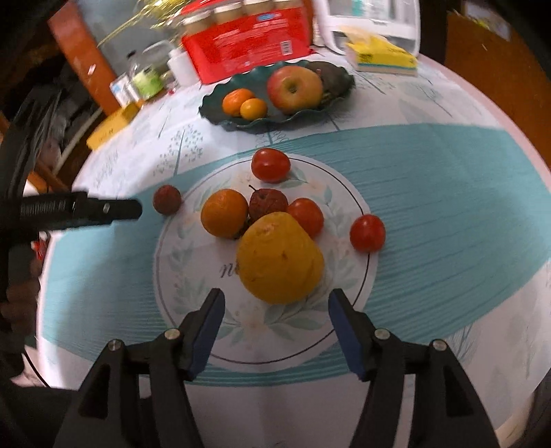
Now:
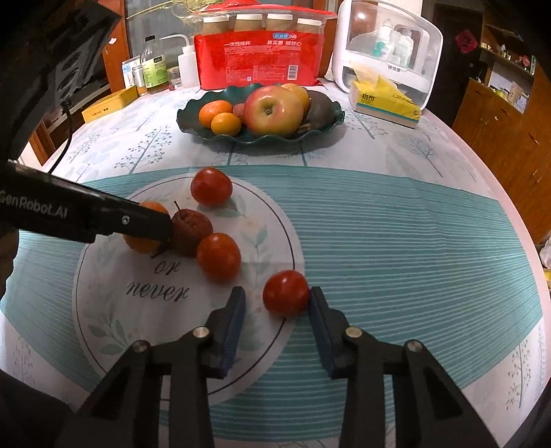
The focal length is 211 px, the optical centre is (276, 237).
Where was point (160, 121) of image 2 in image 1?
[178, 123]
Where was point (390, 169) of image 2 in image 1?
[408, 118]
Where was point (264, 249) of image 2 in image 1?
[334, 205]
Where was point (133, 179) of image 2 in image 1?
[181, 179]
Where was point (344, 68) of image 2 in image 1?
[334, 32]
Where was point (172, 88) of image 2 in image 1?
[171, 92]
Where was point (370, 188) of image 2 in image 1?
[398, 138]
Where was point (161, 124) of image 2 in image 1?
[182, 125]
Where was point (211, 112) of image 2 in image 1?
[236, 101]
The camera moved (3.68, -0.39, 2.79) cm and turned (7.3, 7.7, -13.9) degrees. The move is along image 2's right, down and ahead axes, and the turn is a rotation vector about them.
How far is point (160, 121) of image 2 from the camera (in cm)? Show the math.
Match in image 1: (178, 123)
Lens distortion: too large to triangulate
Depth ~ 29.5 cm
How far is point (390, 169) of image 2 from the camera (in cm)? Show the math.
Match in image 1: (408, 118)
Lens distortion: too large to triangulate
Depth ~ 22.0 cm
